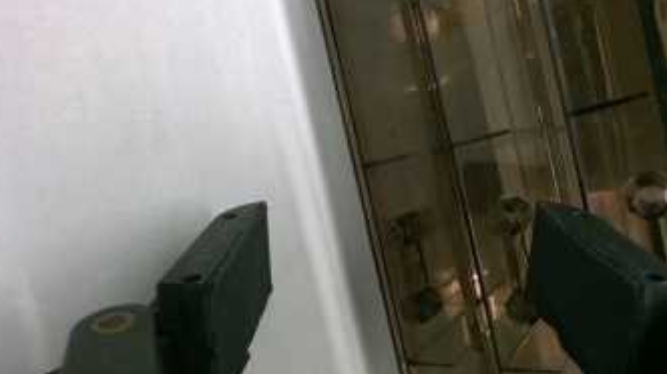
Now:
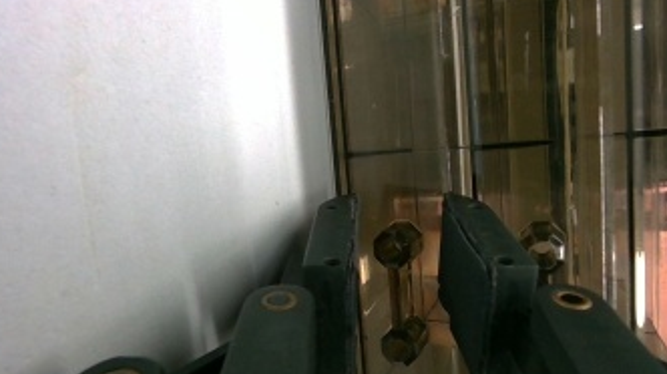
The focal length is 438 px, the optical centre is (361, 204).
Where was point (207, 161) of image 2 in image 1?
[246, 184]
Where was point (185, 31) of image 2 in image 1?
[223, 104]
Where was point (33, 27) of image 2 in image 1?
[135, 123]
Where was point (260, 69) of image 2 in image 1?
[281, 117]
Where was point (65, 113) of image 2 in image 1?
[155, 166]
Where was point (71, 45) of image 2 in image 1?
[155, 128]
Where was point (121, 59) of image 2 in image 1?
[184, 130]
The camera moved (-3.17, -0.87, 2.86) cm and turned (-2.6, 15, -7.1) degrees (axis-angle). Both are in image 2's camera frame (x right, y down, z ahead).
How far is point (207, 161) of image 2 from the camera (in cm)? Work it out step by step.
Match in image 1: (246, 184)
Lens distortion: small
Without the rotation = (246, 184) rotated by (2.6, -15, 7.1) degrees = (116, 137)
Disparity in x = 116 − 207 = -91 px
Pixels from centre = 116 − 361 = -245 px
Depth = (focal length × move right − pixels from centre × move ahead) ÷ disparity = (438 × (-3.17) − (-245) × 2.86) ÷ (-91) = (-1388.46 − (-700.7)) ÷ (-91) = -687.76 ÷ (-91) = 7.6 cm
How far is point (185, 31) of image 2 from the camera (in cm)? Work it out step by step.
Match in image 1: (223, 104)
Lens distortion: small
Without the rotation = (223, 104) rotated by (2.6, -15, 7.1) degrees = (97, 42)
Disparity in x = 97 − 185 = -88 px
Pixels from centre = 97 − 361 = -264 px
Depth = (focal length × move right − pixels from centre × move ahead) ÷ disparity = (438 × (-3.17) − (-264) × 2.86) ÷ (-88) = (-1388.46 − (-755.04)) ÷ (-88) = -633.42 ÷ (-88) = 7.2 cm
